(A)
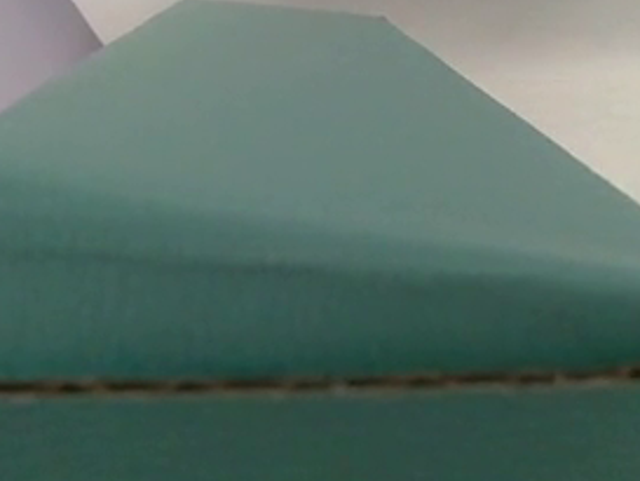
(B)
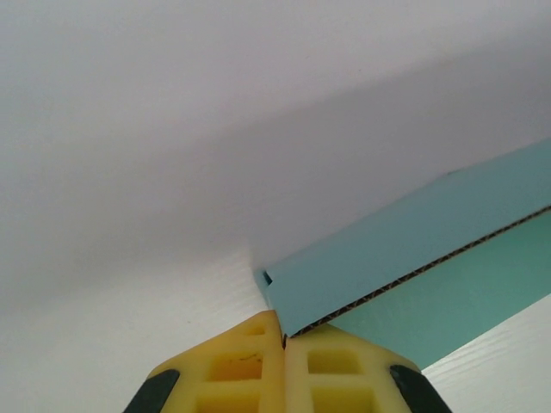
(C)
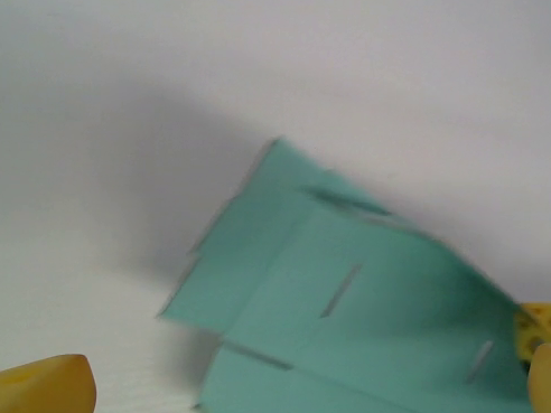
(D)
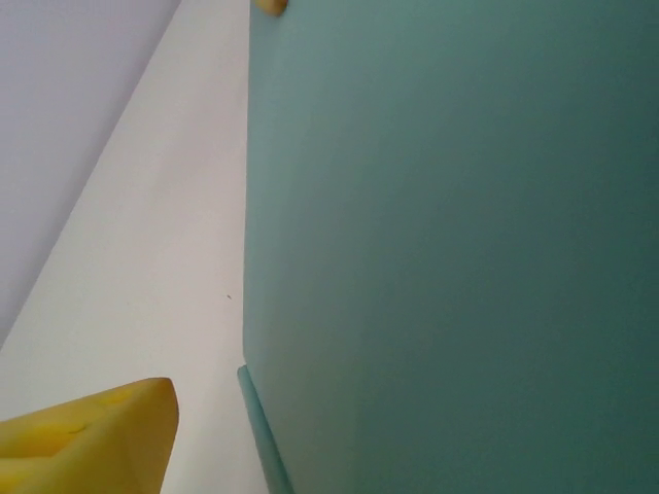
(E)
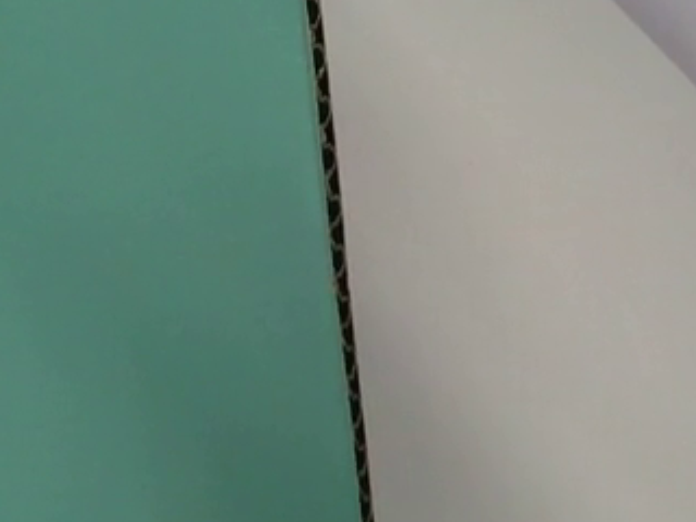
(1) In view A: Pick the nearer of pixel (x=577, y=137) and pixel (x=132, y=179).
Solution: Pixel (x=132, y=179).
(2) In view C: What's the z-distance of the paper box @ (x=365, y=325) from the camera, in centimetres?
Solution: 23.7 cm.
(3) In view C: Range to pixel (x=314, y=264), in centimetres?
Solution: 21.8 cm.
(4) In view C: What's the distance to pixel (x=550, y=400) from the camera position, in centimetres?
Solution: 8.3 cm.
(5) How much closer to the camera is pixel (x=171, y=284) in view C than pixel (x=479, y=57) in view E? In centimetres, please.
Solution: 18.0 cm.
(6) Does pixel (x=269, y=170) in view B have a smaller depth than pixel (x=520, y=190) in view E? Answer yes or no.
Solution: Yes.
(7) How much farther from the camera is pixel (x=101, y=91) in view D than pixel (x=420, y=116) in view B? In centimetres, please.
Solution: 33.3 cm.
